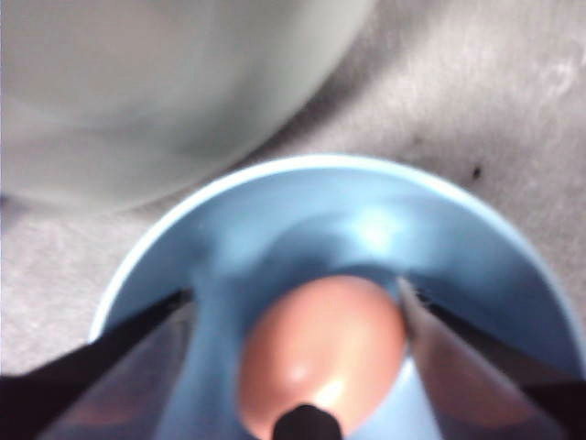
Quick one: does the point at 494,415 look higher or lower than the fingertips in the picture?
lower

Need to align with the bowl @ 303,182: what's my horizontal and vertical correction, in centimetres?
right by 0.1 and up by 4.3

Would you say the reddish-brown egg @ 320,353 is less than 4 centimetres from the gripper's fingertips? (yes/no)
yes

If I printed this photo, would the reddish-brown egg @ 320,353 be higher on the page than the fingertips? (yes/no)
no

